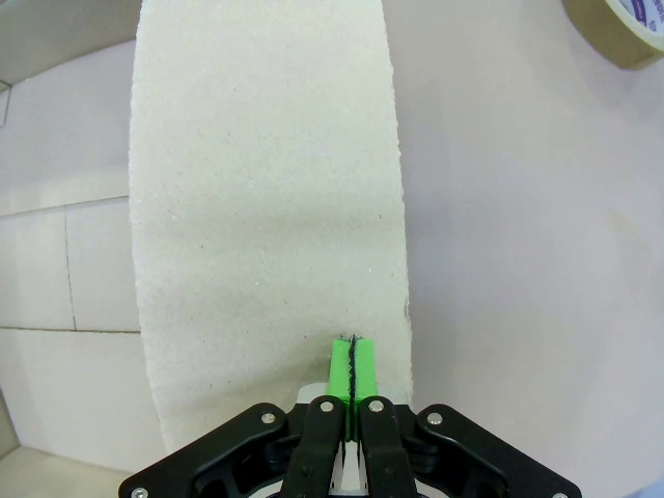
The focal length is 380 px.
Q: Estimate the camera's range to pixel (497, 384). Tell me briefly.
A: 23.6 centimetres or so.
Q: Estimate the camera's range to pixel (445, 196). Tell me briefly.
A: 22.9 centimetres or so.
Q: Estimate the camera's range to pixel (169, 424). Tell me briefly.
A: 13.3 centimetres or so.
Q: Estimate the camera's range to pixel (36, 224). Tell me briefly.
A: 23.2 centimetres or so.
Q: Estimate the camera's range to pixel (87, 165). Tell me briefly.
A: 22.9 centimetres or so.
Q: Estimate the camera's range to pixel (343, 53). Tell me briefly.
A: 12.6 centimetres or so.
